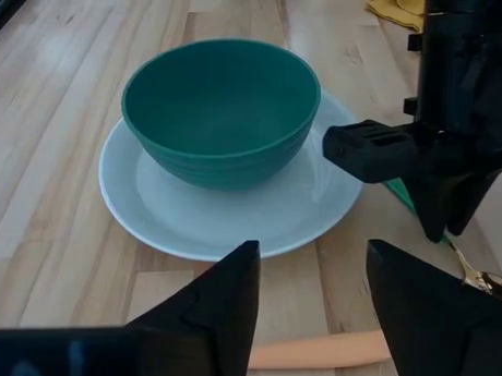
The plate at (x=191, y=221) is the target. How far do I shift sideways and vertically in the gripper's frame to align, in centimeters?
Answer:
In gripper coordinates, pointing the fingers straight at the plate at (x=191, y=221) calls for a shift of 8.5 cm left and 5.6 cm down.
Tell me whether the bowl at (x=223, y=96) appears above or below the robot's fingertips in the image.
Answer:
In the image, the bowl at (x=223, y=96) is above the robot's fingertips.
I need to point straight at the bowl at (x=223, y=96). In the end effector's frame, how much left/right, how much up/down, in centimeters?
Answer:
Aligning the claw with the bowl at (x=223, y=96) in the gripper frame takes 6.9 cm left and 3.4 cm up.
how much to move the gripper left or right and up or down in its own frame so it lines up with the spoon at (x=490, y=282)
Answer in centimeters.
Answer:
In the end effector's frame, pointing the fingers straight at the spoon at (x=490, y=282) calls for a shift of 14.1 cm right and 9.0 cm down.
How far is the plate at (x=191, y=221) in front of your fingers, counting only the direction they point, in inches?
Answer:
Around 6.3 in to go.
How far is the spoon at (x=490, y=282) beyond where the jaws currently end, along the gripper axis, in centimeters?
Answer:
12.6 cm or so.
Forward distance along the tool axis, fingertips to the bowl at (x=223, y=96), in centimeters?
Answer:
24.3 cm more.
